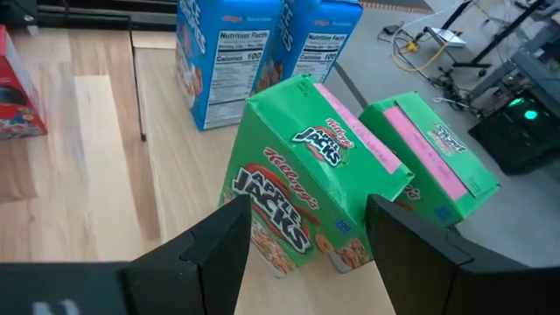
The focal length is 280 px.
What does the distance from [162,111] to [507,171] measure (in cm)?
255.4

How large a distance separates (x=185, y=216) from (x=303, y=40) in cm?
15.4

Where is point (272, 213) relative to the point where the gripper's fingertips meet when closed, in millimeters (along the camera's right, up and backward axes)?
(-16, -10, -39)

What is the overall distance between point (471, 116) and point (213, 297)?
280.0 cm

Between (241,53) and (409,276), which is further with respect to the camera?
(241,53)

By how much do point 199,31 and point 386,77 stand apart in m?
2.296

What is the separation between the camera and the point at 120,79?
16.77 inches

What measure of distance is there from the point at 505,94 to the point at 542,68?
27.4 centimetres

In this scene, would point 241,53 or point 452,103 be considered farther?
point 452,103

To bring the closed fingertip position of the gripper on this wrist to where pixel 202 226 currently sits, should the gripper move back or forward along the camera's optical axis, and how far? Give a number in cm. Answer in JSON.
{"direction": "back", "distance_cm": 3.3}

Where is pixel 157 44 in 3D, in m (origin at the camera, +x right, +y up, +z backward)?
(-0.221, 0.203, -0.490)

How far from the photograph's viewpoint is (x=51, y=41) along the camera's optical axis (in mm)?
420

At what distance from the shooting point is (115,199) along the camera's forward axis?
0.333 meters

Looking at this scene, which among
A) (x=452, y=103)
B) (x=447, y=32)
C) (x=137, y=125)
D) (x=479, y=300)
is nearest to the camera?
(x=479, y=300)

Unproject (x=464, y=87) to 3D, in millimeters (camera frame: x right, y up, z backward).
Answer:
(1639, 654, -2538)

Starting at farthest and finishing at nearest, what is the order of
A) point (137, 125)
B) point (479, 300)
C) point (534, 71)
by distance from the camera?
point (534, 71) → point (137, 125) → point (479, 300)

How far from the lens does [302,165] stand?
0.110 meters

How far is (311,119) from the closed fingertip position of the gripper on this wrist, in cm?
3.7

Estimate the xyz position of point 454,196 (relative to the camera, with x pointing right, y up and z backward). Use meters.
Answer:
(0.079, -0.017, -0.129)

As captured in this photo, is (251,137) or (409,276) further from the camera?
(251,137)

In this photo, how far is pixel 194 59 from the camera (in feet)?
0.681

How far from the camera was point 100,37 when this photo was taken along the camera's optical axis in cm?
45.6

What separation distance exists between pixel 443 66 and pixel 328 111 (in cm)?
305.3

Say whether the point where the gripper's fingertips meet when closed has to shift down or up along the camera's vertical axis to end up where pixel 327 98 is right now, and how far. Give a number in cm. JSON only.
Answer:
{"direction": "up", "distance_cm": 4.6}

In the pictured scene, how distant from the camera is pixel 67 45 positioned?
42.6 centimetres

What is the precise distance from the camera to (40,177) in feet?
1.045

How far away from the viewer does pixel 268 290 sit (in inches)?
7.51
